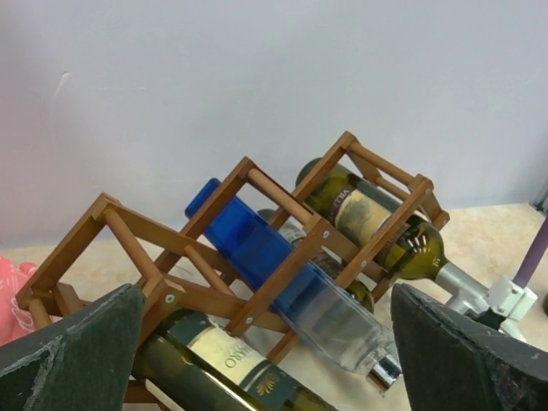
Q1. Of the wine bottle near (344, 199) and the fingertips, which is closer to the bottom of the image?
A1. The fingertips.

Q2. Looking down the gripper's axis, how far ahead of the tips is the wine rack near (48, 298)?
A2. 0.120m.

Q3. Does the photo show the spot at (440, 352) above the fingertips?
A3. No.

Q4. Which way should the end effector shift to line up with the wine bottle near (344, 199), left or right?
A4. Right.

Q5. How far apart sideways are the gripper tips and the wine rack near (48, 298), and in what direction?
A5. Left by 0.190m.

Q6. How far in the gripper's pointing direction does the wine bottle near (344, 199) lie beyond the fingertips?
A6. 0.301m.

